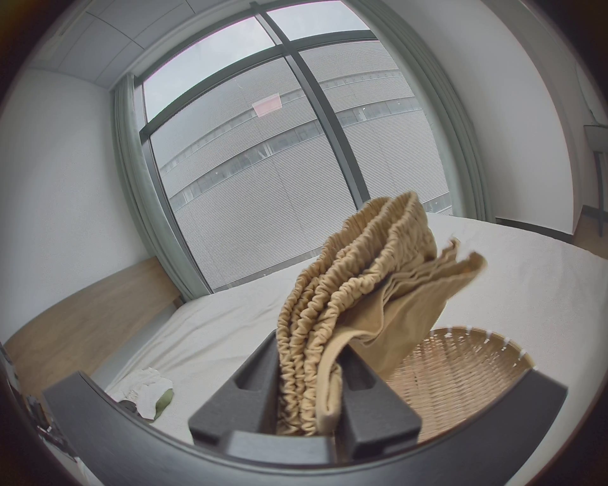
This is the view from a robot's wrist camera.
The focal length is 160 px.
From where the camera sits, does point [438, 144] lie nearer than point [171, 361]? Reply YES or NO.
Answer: NO
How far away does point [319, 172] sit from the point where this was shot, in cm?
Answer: Looks like 109.9 cm.
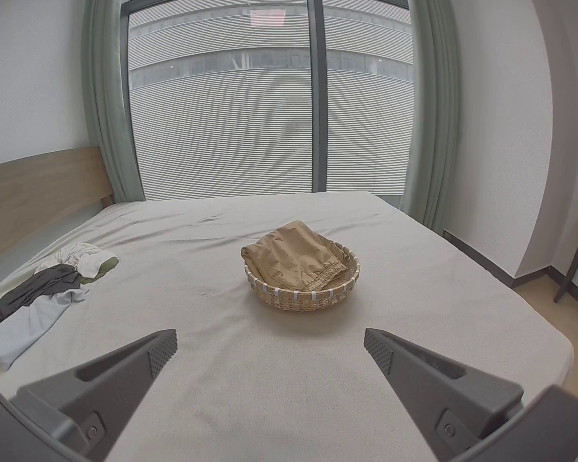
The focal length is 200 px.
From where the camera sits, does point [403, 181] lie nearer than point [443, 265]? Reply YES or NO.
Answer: NO
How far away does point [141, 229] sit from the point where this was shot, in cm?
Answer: Looks like 82.3 cm.
